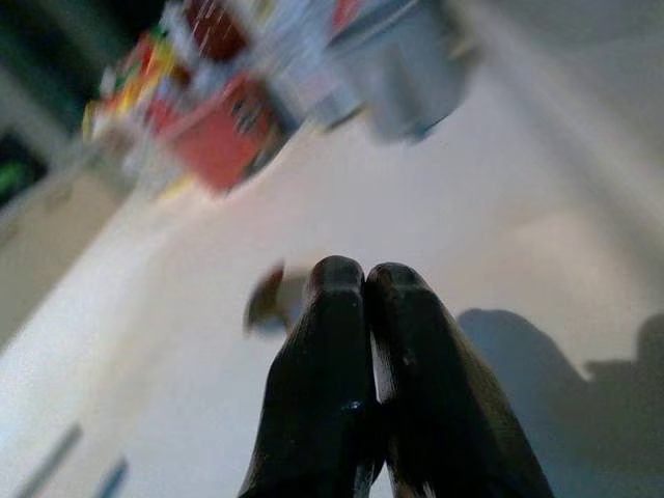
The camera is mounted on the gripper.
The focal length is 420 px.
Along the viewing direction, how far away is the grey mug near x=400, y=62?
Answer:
approximately 26.4 centimeters
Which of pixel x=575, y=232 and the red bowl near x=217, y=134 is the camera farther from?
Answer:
the red bowl near x=217, y=134
